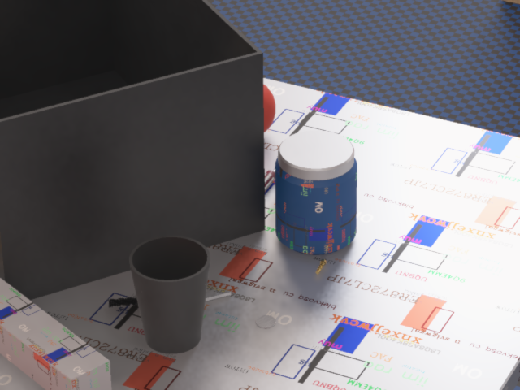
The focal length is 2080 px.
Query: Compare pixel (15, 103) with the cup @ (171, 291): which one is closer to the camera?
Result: The cup @ (171, 291) is closer.
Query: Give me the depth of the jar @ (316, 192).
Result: It's 217 cm away.
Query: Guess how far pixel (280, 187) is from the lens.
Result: About 219 cm from the camera.
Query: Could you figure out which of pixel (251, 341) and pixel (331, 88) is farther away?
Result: The farther one is pixel (331, 88).
